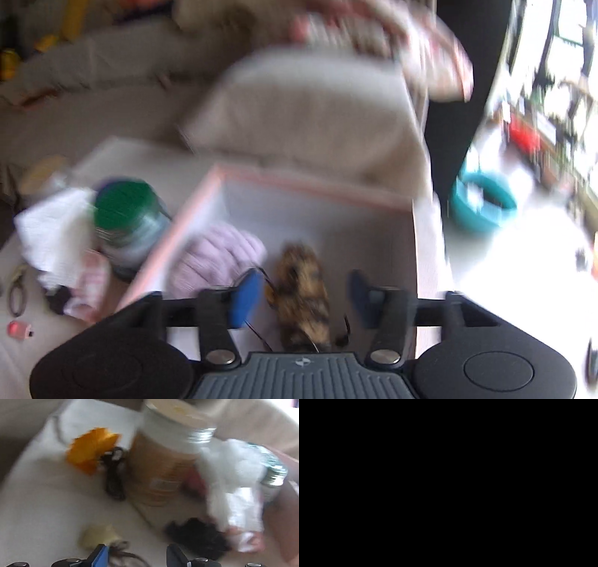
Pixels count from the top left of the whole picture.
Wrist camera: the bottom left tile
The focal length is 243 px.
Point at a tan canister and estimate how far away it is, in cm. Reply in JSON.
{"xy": [164, 468], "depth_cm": 22.9}
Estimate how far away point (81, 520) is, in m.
0.215
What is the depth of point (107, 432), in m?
0.265
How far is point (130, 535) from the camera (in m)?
0.222
